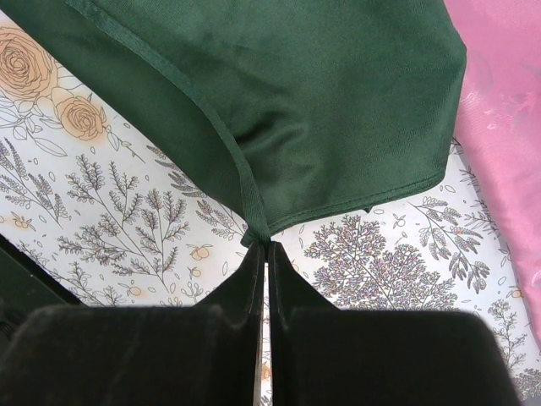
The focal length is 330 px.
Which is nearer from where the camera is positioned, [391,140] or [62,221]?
[391,140]

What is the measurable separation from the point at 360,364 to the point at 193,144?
7.18 inches

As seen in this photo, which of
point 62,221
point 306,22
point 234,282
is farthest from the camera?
point 62,221

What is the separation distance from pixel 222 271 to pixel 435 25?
208mm

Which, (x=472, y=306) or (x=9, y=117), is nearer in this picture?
(x=9, y=117)

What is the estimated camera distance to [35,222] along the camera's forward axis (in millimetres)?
238

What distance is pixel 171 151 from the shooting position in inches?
7.92

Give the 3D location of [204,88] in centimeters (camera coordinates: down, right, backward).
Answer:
(-6.7, -3.8, -18.8)

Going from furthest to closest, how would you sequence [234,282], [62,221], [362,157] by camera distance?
[62,221], [362,157], [234,282]

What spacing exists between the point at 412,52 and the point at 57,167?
227mm

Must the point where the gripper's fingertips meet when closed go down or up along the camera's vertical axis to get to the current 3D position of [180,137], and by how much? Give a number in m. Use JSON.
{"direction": "up", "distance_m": 0.060}

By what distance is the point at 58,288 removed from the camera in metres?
0.267

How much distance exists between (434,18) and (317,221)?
0.138 m

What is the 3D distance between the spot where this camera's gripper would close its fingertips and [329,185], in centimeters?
7.4

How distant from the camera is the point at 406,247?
250 mm

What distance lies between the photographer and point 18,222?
9.37 inches

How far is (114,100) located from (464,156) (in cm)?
22.2

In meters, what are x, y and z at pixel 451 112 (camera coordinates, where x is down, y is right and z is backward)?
(-0.051, 0.099, -0.179)

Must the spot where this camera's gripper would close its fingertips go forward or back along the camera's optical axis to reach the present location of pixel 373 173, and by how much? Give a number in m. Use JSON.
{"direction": "forward", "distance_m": 0.049}

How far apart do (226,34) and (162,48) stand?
35 mm

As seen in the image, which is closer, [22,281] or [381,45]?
[381,45]

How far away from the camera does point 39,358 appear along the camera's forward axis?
31mm

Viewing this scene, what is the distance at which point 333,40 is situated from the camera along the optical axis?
0.173 meters

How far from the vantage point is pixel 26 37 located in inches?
7.23

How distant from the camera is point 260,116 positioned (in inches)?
7.64

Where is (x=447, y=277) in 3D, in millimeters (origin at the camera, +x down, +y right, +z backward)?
(56, 142, -264)

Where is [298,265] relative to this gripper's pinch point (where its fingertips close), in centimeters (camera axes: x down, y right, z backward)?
(2.6, 2.3, -10.8)
